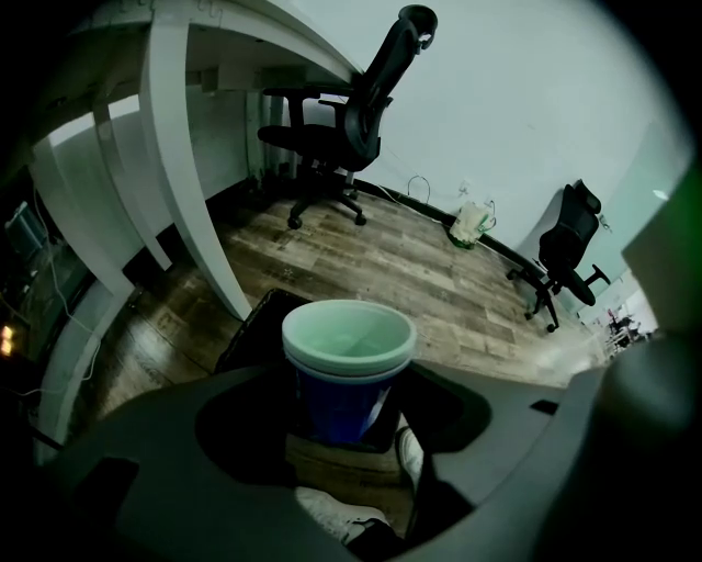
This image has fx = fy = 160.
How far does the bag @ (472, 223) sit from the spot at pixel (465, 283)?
Approximately 47.4 cm.
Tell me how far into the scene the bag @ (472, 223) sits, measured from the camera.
The camera is 100.0 cm from the bag @ (472, 223).
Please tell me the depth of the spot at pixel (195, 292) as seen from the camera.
The depth is 49.7 cm.
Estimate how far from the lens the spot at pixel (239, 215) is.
About 82.7 cm from the camera.
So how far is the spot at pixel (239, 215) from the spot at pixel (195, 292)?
I'd say 53.9 cm.
